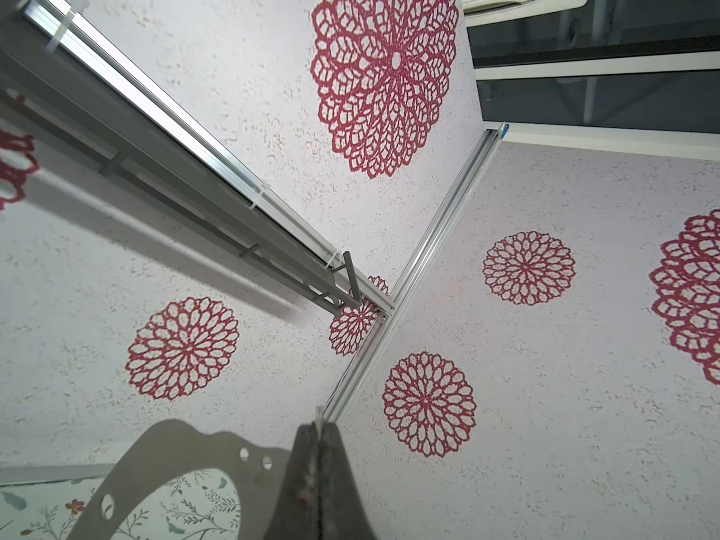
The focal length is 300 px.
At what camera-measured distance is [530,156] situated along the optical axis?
2.714 feet

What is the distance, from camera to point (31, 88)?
0.556ft

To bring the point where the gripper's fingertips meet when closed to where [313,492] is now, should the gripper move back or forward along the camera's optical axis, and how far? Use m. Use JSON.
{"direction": "back", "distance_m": 0.027}

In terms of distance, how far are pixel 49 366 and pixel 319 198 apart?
43.2 centimetres

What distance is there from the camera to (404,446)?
71.7cm

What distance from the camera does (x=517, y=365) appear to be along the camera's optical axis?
681 millimetres

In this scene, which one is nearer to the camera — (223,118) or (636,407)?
(223,118)

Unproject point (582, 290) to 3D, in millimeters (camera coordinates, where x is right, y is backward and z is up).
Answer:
(436, -678, -38)

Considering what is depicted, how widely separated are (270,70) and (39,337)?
417mm

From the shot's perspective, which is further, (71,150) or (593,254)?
(593,254)

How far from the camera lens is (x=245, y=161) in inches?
15.99

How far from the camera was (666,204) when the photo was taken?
0.668m

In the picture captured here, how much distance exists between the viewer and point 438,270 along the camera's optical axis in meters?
0.833

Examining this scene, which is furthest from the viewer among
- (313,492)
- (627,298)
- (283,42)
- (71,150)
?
(627,298)

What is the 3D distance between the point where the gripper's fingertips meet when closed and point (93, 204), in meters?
0.368

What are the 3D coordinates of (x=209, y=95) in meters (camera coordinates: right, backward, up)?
(-0.185, -0.344, 0.200)

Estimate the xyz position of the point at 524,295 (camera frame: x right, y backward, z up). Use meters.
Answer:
(0.351, -0.721, -0.053)

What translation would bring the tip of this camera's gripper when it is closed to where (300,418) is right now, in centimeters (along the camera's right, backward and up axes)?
(-13.6, -64.0, -29.1)

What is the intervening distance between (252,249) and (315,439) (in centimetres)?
27.8

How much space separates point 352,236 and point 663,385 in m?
0.572

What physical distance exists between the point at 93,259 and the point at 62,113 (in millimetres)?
190

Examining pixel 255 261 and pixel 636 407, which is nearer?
pixel 255 261

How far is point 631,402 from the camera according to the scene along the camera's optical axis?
0.590m

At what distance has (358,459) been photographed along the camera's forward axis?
74.9 cm

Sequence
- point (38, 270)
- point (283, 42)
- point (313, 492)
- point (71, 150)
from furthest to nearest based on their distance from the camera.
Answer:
point (283, 42) > point (38, 270) > point (71, 150) > point (313, 492)

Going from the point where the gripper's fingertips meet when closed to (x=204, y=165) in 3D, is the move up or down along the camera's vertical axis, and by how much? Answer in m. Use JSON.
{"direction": "up", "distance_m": 0.168}

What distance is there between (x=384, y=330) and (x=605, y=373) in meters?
0.427
